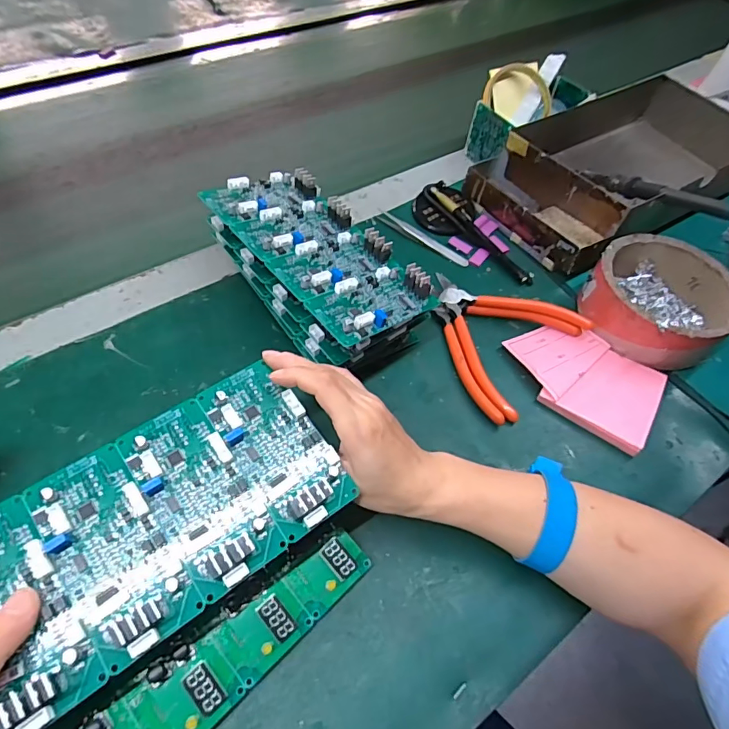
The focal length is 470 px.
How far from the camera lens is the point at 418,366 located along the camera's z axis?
41.3 cm

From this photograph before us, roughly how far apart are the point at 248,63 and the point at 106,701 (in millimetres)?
759

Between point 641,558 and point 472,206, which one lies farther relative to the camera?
point 472,206

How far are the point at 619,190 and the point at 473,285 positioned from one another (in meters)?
0.191

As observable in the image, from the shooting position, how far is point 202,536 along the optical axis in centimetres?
25.8

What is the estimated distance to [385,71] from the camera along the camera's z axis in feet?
2.375

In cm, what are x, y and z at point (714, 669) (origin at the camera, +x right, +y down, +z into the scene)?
(18.1, 15.8, 24.6)

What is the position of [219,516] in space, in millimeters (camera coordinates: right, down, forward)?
(-80, 85, 263)

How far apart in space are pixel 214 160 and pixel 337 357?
0.344m

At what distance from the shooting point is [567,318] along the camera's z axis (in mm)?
426

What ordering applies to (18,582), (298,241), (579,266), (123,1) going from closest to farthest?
1. (18,582)
2. (298,241)
3. (579,266)
4. (123,1)

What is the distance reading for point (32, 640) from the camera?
0.224m

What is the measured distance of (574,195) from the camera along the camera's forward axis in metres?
0.474

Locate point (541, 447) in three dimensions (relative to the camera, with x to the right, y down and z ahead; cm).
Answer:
(14.1, 6.6, 37.9)

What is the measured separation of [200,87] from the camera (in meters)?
0.645

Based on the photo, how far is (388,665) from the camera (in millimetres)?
289

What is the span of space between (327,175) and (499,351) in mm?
296

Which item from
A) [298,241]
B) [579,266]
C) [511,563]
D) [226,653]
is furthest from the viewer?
[579,266]

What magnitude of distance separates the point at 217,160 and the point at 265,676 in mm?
519

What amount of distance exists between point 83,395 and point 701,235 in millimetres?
685

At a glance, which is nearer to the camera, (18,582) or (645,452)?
(18,582)

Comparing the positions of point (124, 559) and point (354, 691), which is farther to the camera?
point (354, 691)

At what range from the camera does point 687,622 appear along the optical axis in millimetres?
270
